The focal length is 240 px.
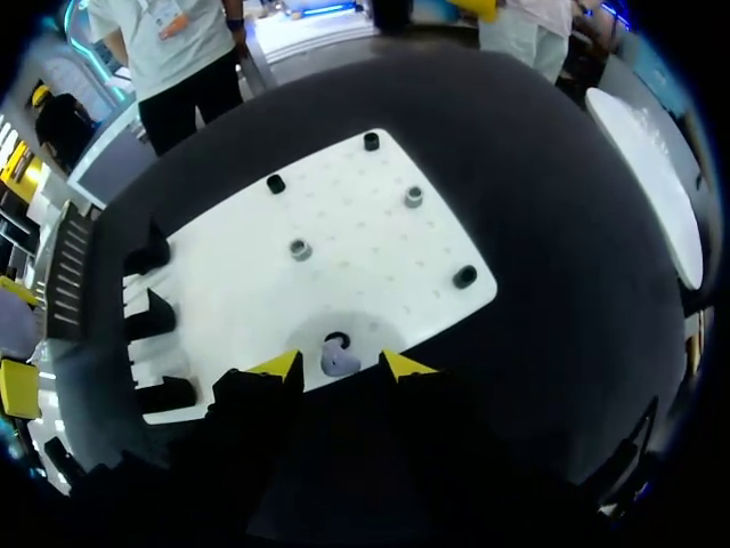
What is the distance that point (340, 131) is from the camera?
0.632 ft

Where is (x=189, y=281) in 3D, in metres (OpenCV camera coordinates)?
(-0.125, 0.011, 0.157)

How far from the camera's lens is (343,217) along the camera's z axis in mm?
155

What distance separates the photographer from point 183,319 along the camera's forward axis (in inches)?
5.82

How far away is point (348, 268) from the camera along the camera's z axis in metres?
0.142

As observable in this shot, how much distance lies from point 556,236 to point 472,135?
0.114m

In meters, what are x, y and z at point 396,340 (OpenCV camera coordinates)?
(0.025, 0.040, 0.125)

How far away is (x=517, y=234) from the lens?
0.455 feet

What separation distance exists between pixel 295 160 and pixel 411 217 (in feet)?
0.359

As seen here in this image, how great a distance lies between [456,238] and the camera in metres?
0.140

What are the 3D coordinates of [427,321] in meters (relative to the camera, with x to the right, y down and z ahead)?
(0.042, 0.030, 0.126)

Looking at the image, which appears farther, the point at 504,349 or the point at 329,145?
the point at 329,145

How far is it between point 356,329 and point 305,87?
28.4 centimetres

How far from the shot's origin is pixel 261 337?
13.7 centimetres

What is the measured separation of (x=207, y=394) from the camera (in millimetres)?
128

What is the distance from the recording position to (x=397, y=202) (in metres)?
0.153

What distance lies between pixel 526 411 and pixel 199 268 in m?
0.249

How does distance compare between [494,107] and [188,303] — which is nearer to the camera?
[188,303]

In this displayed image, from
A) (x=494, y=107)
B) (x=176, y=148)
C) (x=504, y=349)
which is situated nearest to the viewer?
(x=504, y=349)

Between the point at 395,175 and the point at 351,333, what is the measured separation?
11.1 centimetres

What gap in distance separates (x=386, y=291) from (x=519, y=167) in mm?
161

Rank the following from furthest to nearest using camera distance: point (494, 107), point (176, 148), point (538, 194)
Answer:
1. point (176, 148)
2. point (494, 107)
3. point (538, 194)
